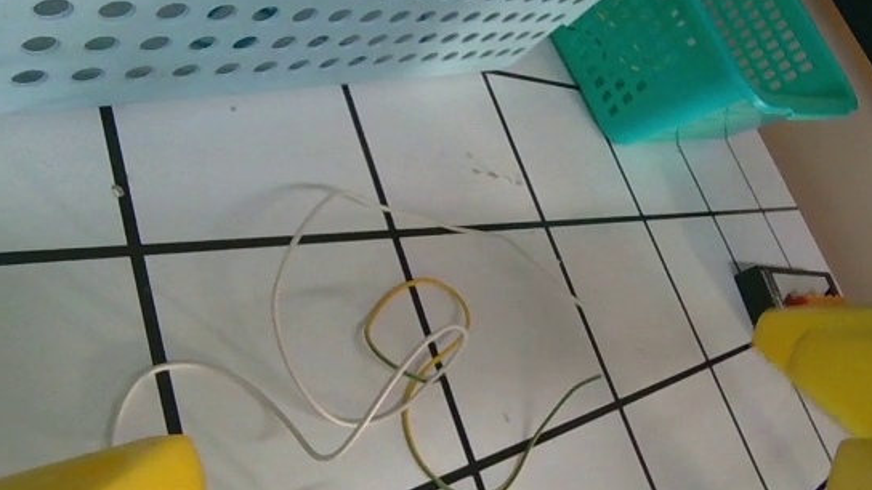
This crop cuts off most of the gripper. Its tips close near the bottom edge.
Forward distance along the gripper's axis, fingertips to the green basket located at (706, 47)?

286 millimeters

Work out how far left or right the green basket is from the claw.

Right 106 millimeters

wrist view, fingers at the green basket, up or down?

Up

